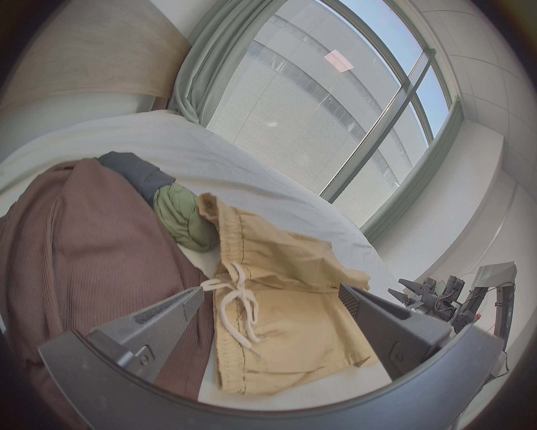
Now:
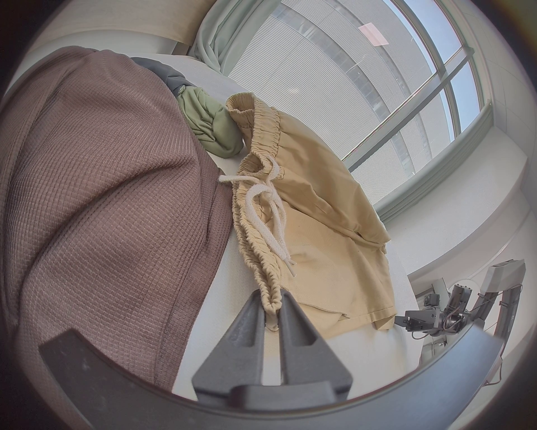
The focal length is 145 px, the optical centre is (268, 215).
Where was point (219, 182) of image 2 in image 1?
[201, 289]
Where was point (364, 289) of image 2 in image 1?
[340, 338]
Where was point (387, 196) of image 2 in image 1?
[376, 212]
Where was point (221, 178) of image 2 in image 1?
[201, 287]
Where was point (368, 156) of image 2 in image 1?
[351, 179]
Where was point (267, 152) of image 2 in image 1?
[235, 260]
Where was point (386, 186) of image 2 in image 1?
[374, 202]
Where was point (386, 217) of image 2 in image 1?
[379, 232]
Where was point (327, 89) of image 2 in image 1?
[303, 122]
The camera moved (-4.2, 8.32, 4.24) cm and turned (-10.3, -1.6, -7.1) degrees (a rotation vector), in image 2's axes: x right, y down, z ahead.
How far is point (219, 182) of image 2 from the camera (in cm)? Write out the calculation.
Same point in image 1: (201, 289)
Lens distortion: too large to triangulate
Depth ≈ 13.3 cm
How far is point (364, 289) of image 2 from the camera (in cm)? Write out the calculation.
Same point in image 1: (340, 338)
Lens distortion: too large to triangulate
Depth ≈ 18.9 cm
